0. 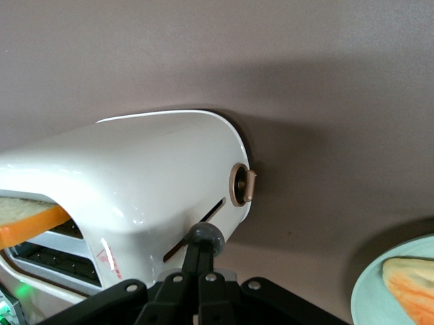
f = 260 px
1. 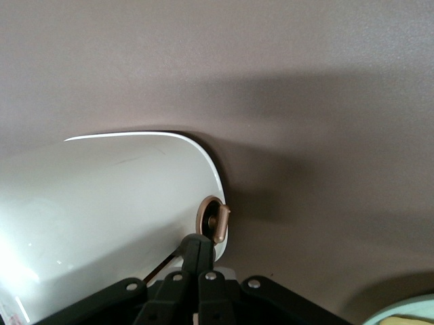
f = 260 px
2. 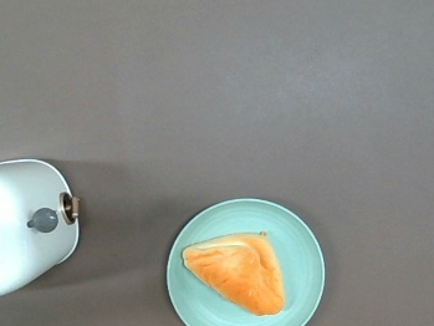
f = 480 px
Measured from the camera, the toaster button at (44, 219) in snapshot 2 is 467 millimetres away.
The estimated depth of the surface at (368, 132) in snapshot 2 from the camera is 604 millimetres.
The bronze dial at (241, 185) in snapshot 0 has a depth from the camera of 237 millimetres.
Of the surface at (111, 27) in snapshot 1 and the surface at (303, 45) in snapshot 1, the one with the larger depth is the surface at (111, 27) in snapshot 1.
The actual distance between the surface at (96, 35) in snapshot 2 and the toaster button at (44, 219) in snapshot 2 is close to 252 millimetres.
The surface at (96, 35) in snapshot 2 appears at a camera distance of 607 millimetres.
